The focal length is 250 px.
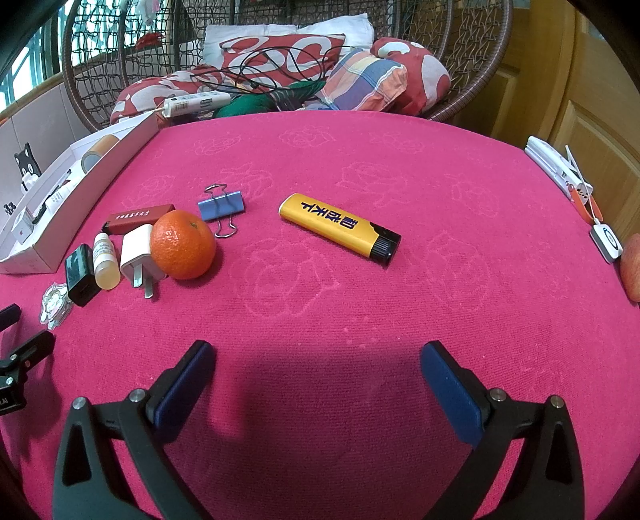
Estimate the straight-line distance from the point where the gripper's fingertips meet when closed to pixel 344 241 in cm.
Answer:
5.8

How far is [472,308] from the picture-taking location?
0.125m

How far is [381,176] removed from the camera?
7.95 inches

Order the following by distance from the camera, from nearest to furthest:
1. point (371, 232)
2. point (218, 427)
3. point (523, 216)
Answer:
point (218, 427), point (371, 232), point (523, 216)

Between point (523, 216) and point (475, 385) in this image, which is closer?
point (475, 385)

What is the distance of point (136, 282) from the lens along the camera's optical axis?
0.369ft

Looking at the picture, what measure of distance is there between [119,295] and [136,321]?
0.031 metres

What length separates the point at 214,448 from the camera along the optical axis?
0.083m

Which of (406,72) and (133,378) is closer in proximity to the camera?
(133,378)

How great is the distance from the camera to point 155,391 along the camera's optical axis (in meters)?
0.063

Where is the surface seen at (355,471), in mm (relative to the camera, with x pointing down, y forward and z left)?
(86, 79, -16)

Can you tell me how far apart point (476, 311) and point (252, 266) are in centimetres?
13.8

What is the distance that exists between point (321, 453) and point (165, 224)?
134 millimetres

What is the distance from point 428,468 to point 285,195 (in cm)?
19.7

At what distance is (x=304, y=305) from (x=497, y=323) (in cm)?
11.8

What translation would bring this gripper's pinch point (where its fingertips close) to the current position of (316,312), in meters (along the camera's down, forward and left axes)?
(-0.015, -0.004, 0.002)

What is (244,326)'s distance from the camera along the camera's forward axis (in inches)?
4.75

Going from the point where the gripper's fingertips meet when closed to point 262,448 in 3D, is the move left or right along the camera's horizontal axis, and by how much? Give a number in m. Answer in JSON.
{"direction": "left", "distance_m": 0.025}

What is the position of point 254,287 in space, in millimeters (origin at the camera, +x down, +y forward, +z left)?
(9, 134, 35)

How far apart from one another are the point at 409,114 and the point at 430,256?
0.283 meters

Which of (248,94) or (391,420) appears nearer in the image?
(391,420)

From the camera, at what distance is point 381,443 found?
0.086 m

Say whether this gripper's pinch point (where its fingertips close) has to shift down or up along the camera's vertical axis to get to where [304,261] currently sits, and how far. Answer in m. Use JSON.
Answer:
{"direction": "up", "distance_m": 0.042}

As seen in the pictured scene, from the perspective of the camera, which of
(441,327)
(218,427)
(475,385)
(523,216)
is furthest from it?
(523,216)

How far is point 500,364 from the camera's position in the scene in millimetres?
102

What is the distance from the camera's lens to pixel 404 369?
0.107m

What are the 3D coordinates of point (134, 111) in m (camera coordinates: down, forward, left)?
(-0.303, 0.294, 0.346)
